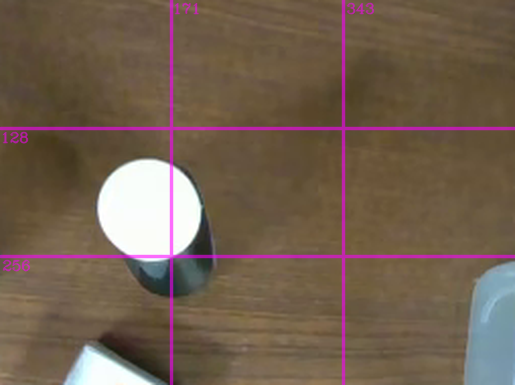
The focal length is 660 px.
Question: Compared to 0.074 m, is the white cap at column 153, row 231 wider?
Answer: Nope

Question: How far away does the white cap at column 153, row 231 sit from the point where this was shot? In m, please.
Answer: 0.198 m

